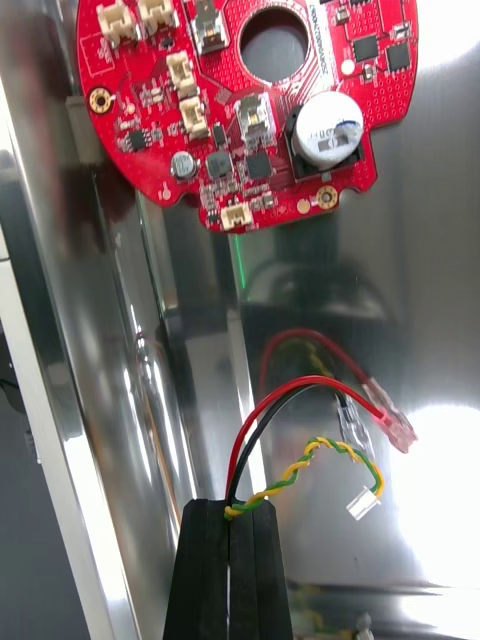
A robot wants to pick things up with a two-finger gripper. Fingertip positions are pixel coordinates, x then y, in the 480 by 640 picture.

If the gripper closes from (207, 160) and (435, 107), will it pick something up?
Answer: Yes

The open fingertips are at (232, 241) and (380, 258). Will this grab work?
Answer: No

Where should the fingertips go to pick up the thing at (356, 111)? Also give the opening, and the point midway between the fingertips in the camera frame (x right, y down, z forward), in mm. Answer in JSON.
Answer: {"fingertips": [[257, 85], [373, 185]], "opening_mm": 40, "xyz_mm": [22, -48, 103]}

